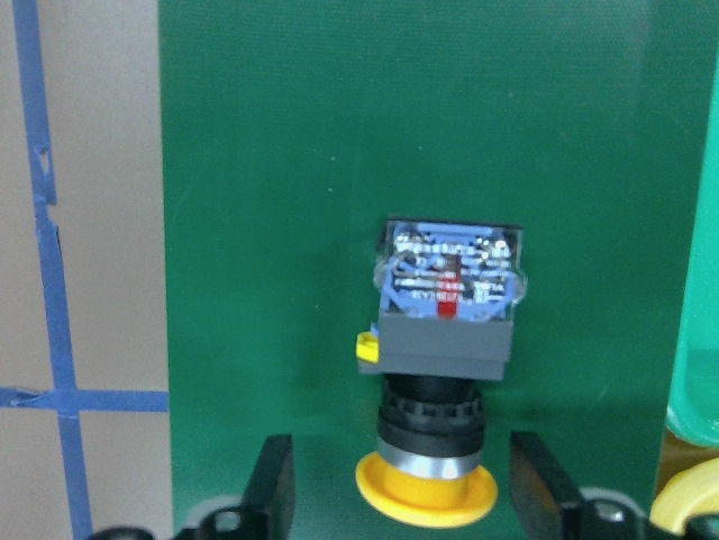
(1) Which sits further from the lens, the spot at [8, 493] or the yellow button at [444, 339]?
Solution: spot at [8, 493]
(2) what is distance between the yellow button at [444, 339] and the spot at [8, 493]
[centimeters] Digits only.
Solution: 23.6
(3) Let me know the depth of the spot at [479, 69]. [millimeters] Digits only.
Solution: 141
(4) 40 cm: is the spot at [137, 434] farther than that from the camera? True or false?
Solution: false
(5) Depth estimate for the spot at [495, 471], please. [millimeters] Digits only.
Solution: 162
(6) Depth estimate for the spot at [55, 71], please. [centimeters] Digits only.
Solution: 21.1
